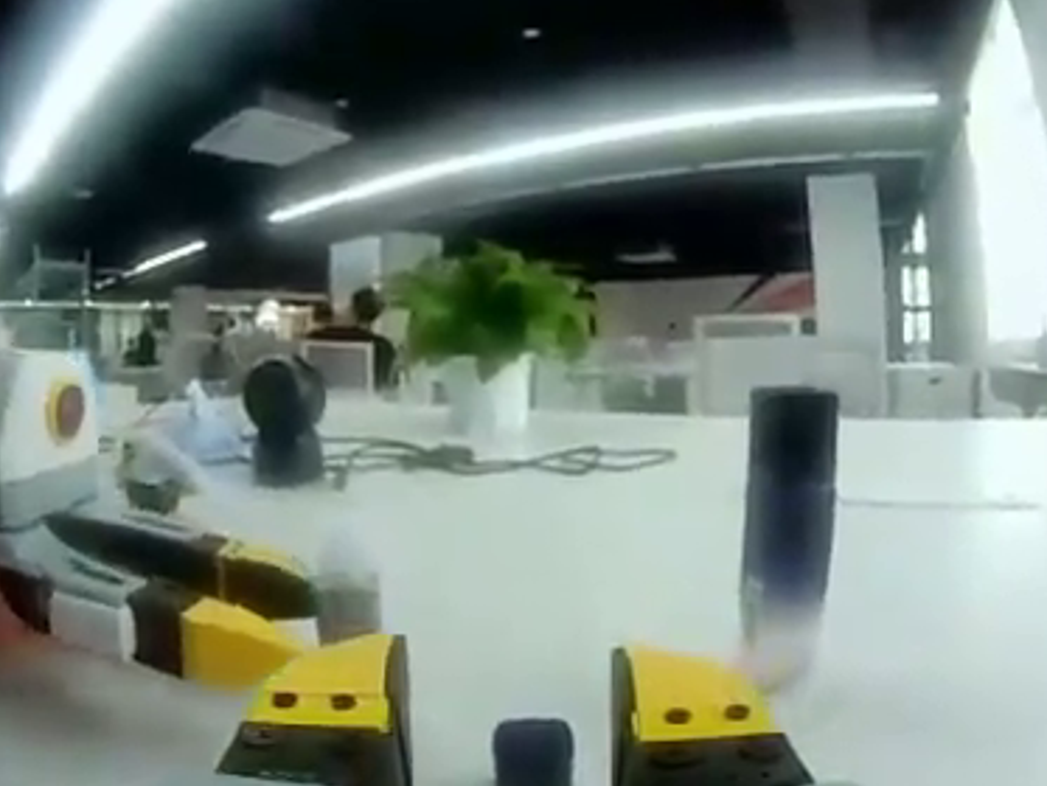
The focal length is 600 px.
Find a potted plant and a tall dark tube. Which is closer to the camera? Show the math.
Potted plant: at (489, 307), depth: about 89.5 cm
Tall dark tube: at (790, 512), depth: about 20.1 cm
Comparison: 20.1 < 89.5
Closer to the camera: tall dark tube
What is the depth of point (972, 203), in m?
3.107
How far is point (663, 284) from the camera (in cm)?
498.4
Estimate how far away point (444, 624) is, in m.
0.292
